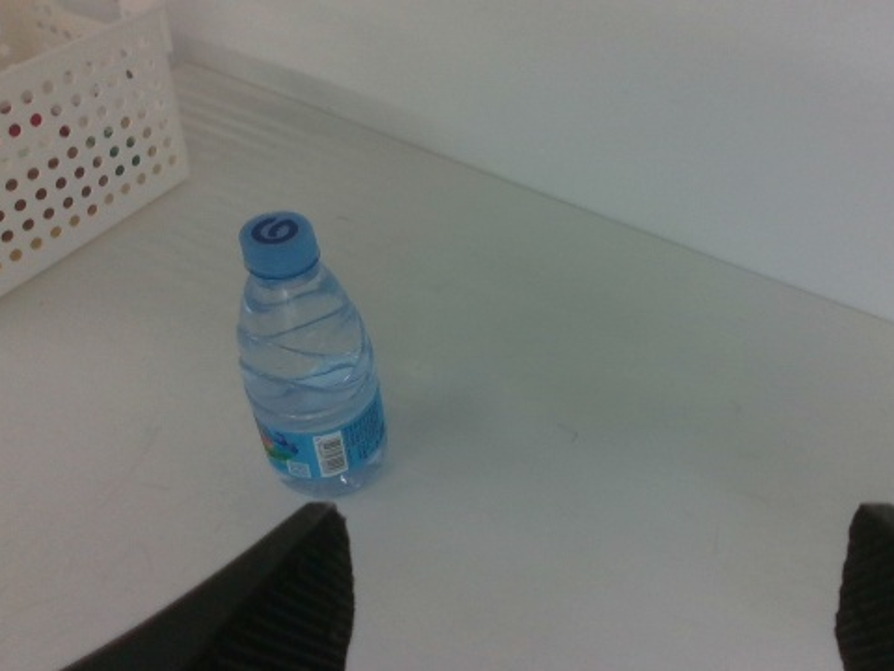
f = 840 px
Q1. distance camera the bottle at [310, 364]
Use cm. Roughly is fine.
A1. about 40 cm

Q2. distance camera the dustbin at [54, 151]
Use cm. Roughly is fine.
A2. about 55 cm

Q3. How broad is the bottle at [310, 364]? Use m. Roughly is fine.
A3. about 0.06 m

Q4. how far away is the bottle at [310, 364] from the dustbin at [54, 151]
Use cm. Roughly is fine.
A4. about 29 cm

